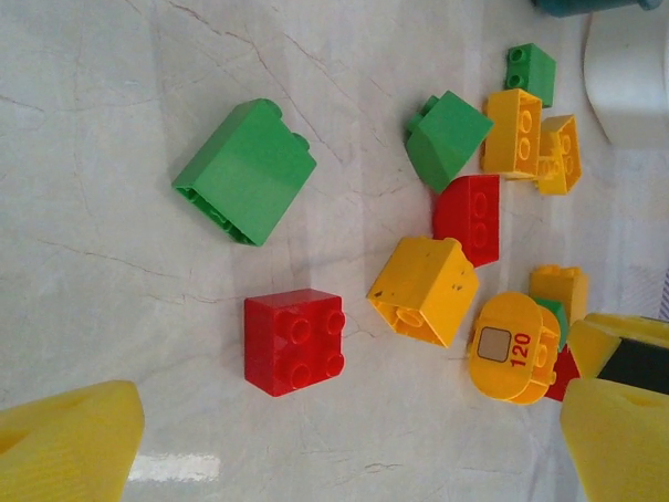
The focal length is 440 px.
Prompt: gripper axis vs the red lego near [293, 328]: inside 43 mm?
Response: yes

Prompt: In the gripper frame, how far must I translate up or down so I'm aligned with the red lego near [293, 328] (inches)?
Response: The TCP, moving up or down in the gripper's own frame to center on the red lego near [293, 328], needs to go 0.8 in down.

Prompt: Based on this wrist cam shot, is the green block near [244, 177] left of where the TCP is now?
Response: yes

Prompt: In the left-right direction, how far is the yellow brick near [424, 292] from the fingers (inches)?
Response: Should be 1.3 in to the right.

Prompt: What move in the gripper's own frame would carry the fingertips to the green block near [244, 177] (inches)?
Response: Move the gripper 1.3 in to the left, 1.2 in up and 2.6 in forward.

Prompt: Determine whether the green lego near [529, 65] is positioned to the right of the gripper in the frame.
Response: yes

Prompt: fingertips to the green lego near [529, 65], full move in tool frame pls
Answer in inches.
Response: In the end effector's own frame, reaching the green lego near [529, 65] takes a move of 4.5 in to the right, 2.0 in up and 8.7 in forward.

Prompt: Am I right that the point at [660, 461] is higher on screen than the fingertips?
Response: No.

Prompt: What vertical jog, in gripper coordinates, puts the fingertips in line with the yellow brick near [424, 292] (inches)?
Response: It's 1.2 in down in the gripper's frame.

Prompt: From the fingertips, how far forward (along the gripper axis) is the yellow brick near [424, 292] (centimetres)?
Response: Estimated 9.0 cm.

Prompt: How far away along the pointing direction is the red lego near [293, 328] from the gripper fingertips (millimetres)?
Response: 53 mm or so.

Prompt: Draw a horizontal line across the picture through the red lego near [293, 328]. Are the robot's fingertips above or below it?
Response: In the picture, the robot's fingertips are below the red lego near [293, 328].

